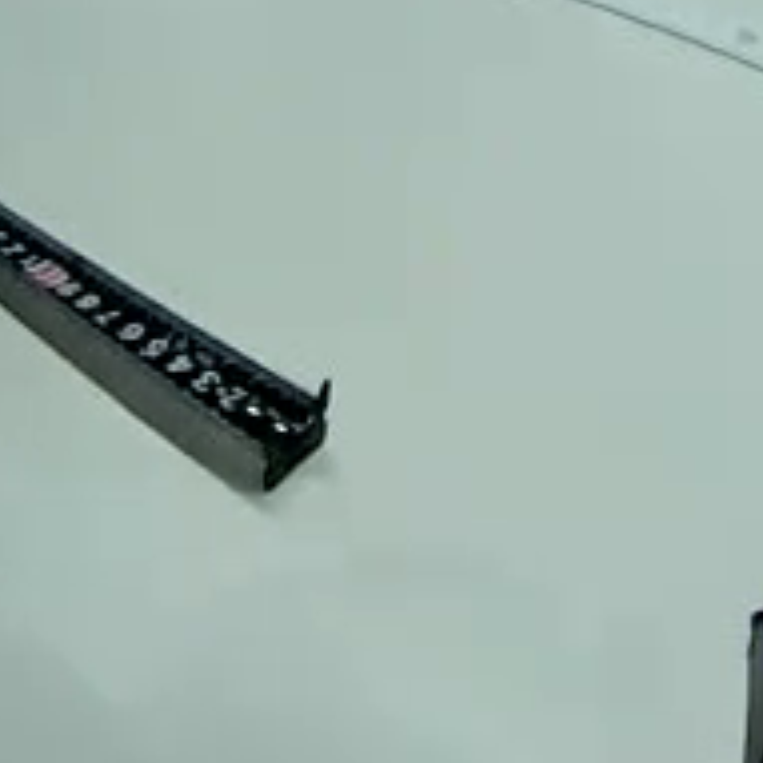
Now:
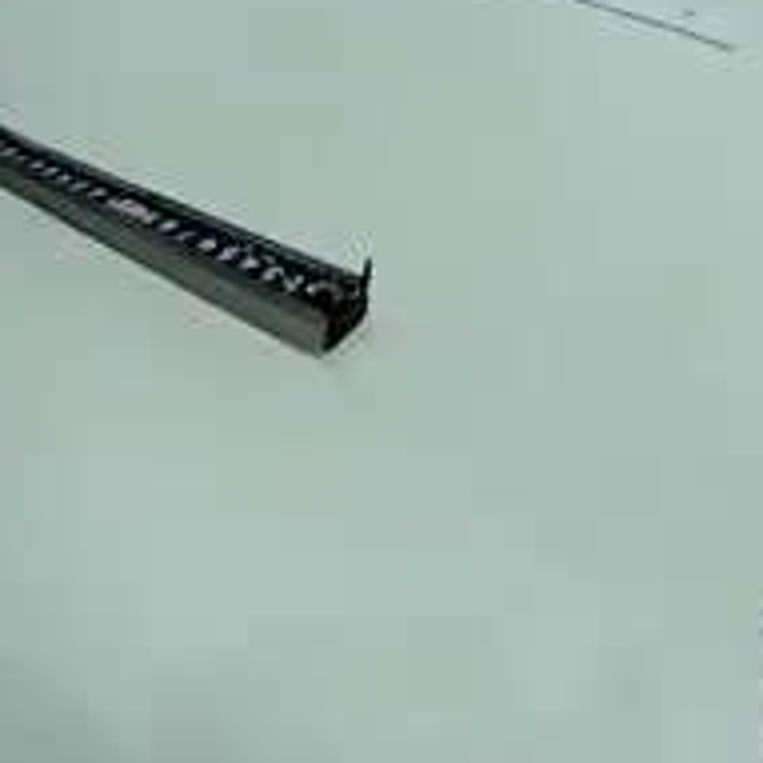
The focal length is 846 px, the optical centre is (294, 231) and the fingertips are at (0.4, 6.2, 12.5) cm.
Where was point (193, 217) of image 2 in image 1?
[120, 293]
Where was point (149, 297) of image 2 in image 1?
[66, 392]
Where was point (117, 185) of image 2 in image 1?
[38, 240]
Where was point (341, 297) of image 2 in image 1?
[287, 428]
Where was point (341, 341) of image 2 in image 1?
[284, 479]
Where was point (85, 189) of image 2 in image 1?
[3, 242]
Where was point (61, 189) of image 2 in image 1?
out of view
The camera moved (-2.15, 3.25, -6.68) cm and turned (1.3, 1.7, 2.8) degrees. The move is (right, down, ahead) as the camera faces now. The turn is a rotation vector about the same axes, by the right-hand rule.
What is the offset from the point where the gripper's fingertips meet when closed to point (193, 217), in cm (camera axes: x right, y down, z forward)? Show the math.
In image 1: (120, 293)
Lens distortion: small
With the camera's turn undone = (120, 293) rotated by (-1.3, -1.7, -2.8) degrees = (97, 322)
Disparity in y = 322 - 217 = 105 px
Pixels from centre = 322 - 231 = 91 px
Depth = (focal length * move down - pixels from centre * move ahead) / disparity = (846 * 3.25 - 91 * (-6.68)) / 105 = (2749.5 - (-607.88)) / 105 = 3357.38 / 105 = 32.0 cm
Right of the camera = (x - centre x) * depth / focal length = (193 - 294) * 32.0 / 846 = -3.8 cm
Down from the camera = (y - centre y) * depth / focal length = (217 - 231) * 32.0 / 846 = -0.5 cm
From the fingertips = (right, down, depth) - fingertips = (-3.8, -0.5, 32.0) - (0.4, 6.2, 12.5) = (-4.2, -6.7, 19.5) cm
Would the fingertips close on that exact spot? no
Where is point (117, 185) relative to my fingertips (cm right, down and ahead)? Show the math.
In image 1: (38, 240)
Lens distortion: small
With the camera's turn undone = (38, 240) rotated by (-1.3, -1.7, -2.8) degrees = (11, 273)
Disparity in x = 11 - 117 = -106 px
Pixels from centre = 11 - 294 = -283 px
Depth = (focal length * move right - pixels from centre * move ahead) / disparity = (846 * (-2.15) - (-283) * (-6.68)) / (-106) = (-1818.9 - 1890.44) / (-106) = -3709.34 / (-106) = 35.0 cm
Right of the camera = (x - centre x) * depth / focal length = (117 - 294) * 35.0 / 846 = -7.3 cm
Down from the camera = (y - centre y) * depth / focal length = (185 - 231) * 35.0 / 846 = -1.9 cm
From the fingertips = (right, down, depth) - fingertips = (-7.3, -1.9, 35.0) - (0.4, 6.2, 12.5) = (-7.7, -8.1, 22.5) cm
Would the fingertips close on that exact spot? no
